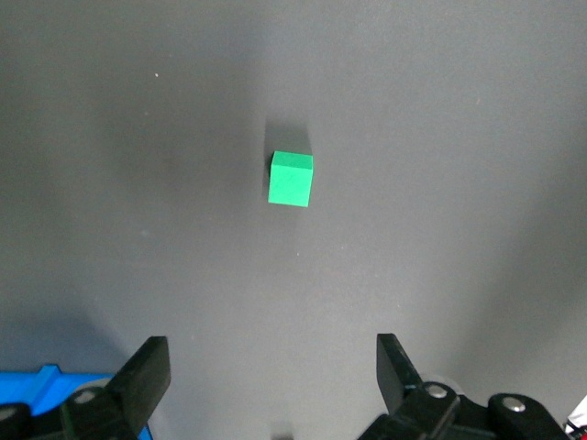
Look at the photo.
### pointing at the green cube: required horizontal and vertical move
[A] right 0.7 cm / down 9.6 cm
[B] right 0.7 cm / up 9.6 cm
B

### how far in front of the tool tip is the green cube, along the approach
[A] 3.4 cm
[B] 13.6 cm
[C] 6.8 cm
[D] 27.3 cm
B

